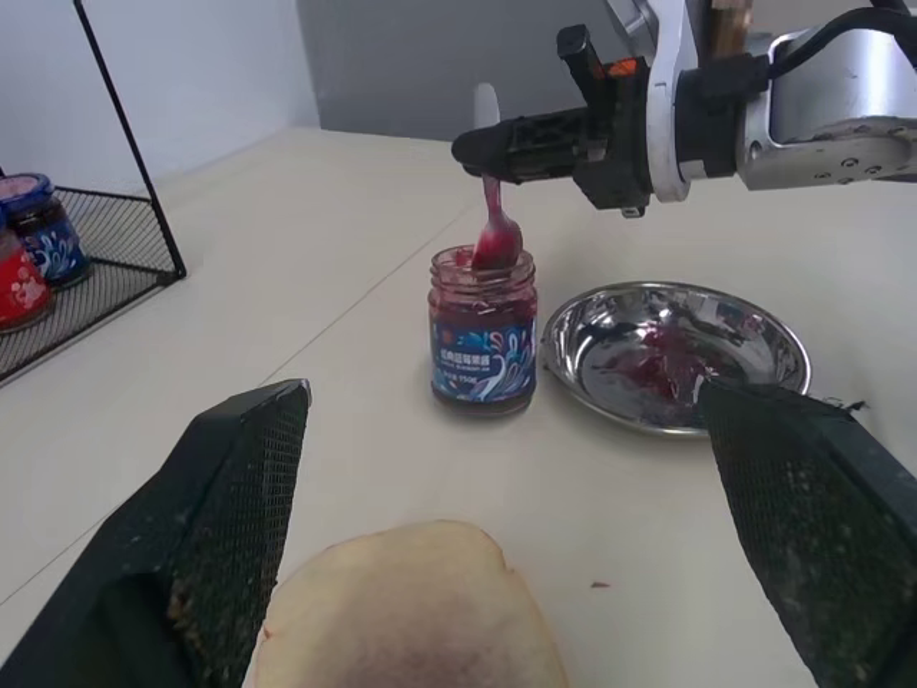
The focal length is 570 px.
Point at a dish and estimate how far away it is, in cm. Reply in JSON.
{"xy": [744, 333], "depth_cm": 33.1}
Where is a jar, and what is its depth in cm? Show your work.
Pixel: (483, 333)
Edge pixels: (430, 330), (536, 330)
Size in the image = 536 - 430 = 106 px
Real size: about 5.4 cm
Distance = focal length * real size / size in the image = 570 * 5.4 / 106 = 29.0 cm
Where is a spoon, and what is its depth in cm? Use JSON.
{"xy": [492, 214], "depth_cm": 28.7}
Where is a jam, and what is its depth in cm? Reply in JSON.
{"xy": [483, 265], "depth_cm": 28.0}
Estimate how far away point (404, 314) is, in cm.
40.3
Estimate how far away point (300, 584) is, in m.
0.223
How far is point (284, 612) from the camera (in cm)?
21.4
